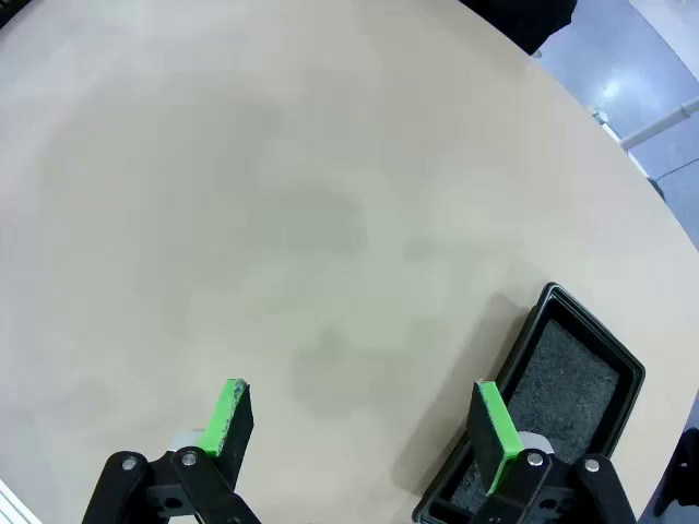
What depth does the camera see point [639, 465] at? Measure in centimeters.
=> I'd say 27.9 centimeters.
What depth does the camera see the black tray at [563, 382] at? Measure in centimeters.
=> I'd say 26.3 centimeters.
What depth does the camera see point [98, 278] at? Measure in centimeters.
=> I'd say 23.1 centimeters.
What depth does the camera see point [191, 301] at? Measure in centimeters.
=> I'd say 24.1 centimeters.
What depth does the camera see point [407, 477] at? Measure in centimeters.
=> I'd say 24.6 centimeters.
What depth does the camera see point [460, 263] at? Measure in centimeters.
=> I'd say 27.5 centimeters.
